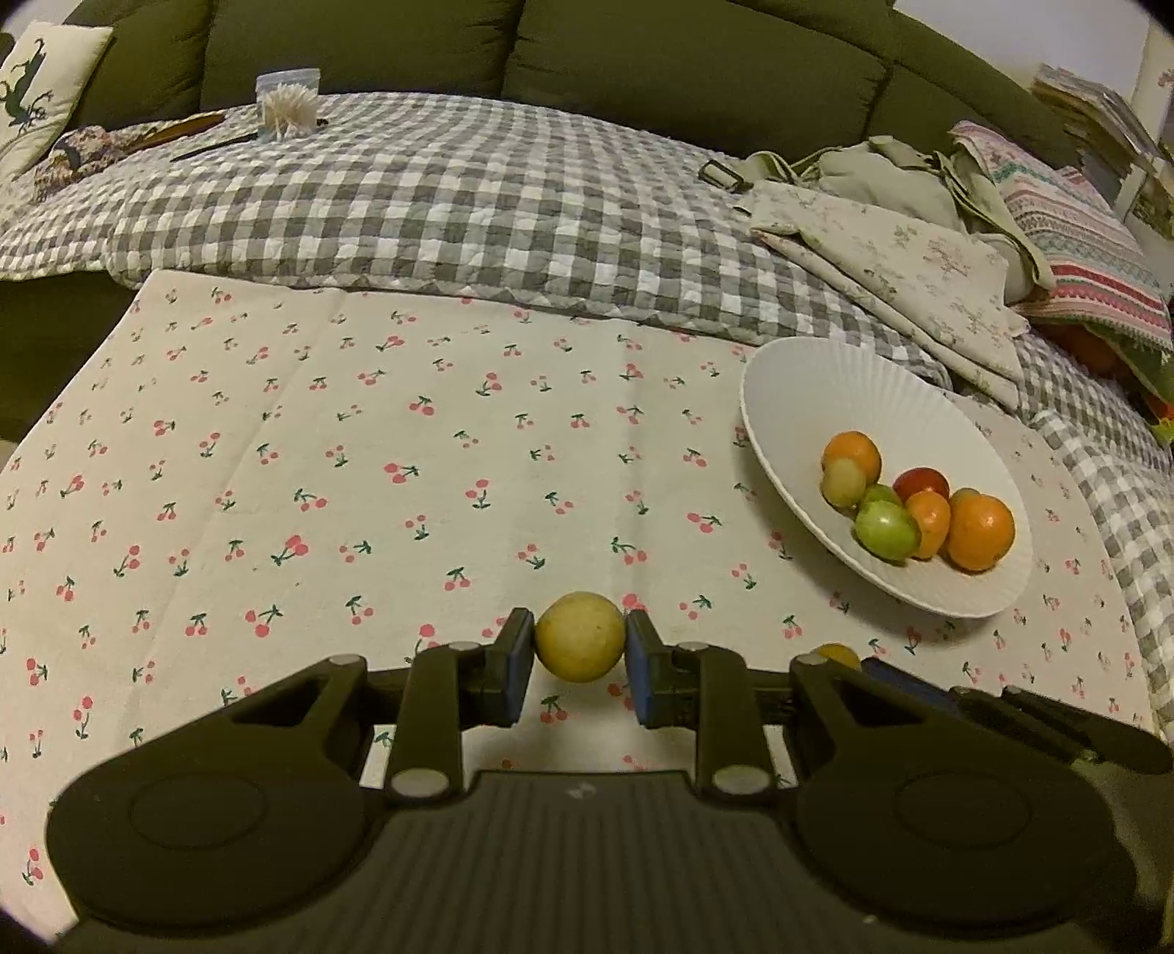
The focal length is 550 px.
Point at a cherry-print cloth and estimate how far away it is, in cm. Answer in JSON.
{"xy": [293, 456], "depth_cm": 25.3}
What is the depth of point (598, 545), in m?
0.248
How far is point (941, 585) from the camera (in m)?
0.235
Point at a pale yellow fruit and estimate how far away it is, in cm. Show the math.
Position in the image: (579, 637)
Opposite edges: (580, 591), (580, 683)
Span in the image = 683 − 591 = 92 px
Actual span ≈ 2.5 cm
Depth = focal length × actual span ÷ span in the image = 550 × 2.5 ÷ 92 = 14.9 cm
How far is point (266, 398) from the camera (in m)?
0.274
